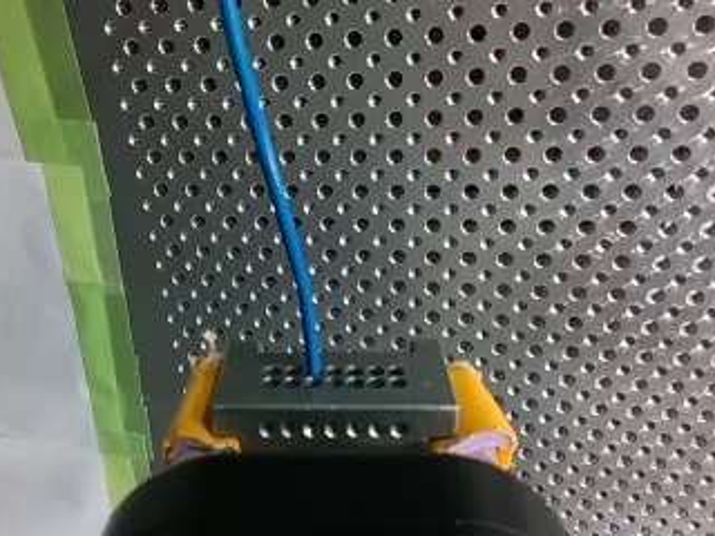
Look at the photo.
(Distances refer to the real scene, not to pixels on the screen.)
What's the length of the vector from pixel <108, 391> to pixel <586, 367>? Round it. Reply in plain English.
Roughly 33 centimeters in a straight line.
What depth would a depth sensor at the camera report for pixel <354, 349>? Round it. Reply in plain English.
Somewhere near 43 centimeters.
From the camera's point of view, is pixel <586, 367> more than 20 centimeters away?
Yes.
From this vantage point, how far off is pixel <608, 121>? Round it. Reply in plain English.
34 centimeters.
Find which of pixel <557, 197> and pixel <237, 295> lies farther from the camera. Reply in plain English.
It's pixel <237, 295>.
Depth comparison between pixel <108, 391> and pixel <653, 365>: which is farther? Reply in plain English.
Pixel <108, 391> is deeper.
